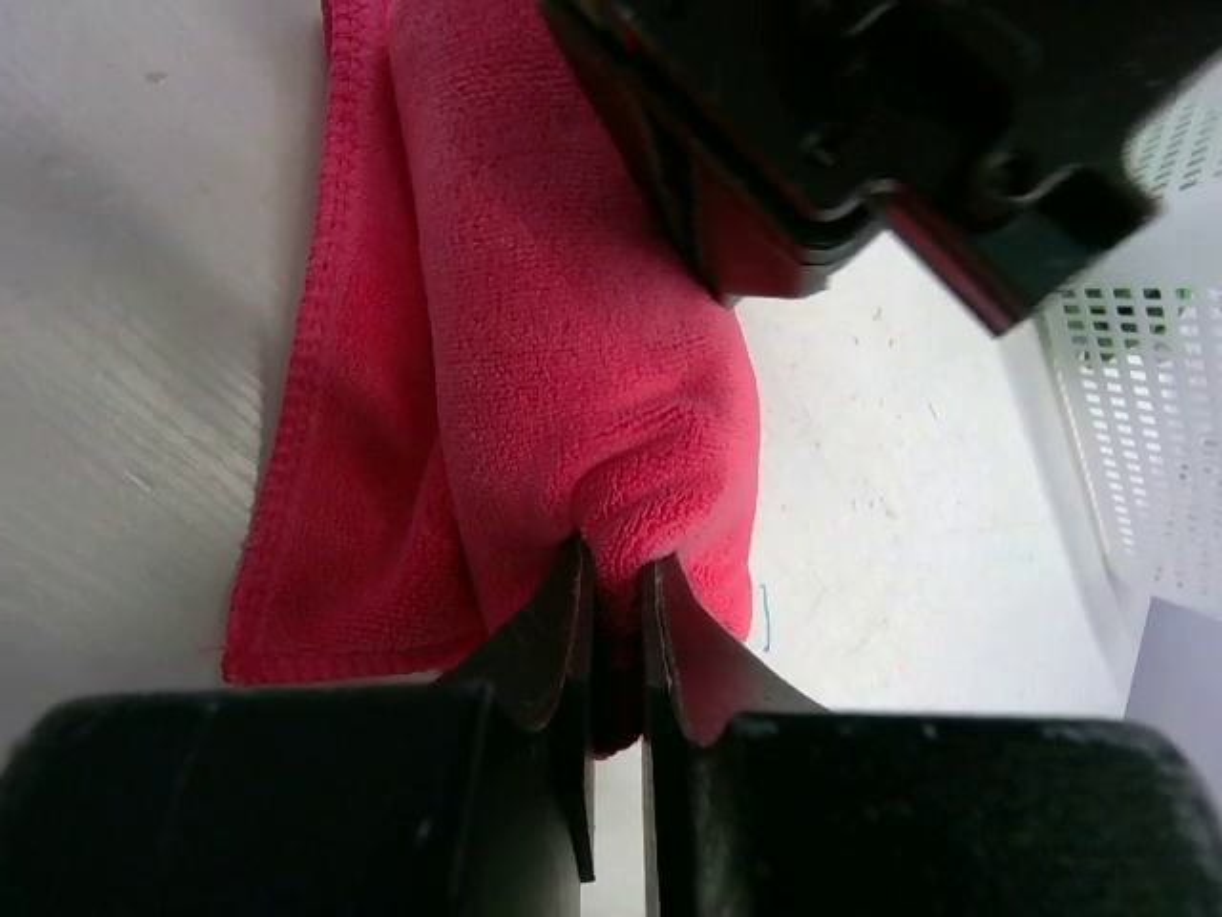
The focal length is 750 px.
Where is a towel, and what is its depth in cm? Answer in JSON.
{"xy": [516, 377], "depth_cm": 13.7}
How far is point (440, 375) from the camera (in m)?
0.14
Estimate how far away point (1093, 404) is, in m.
0.43
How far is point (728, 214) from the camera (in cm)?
9.0
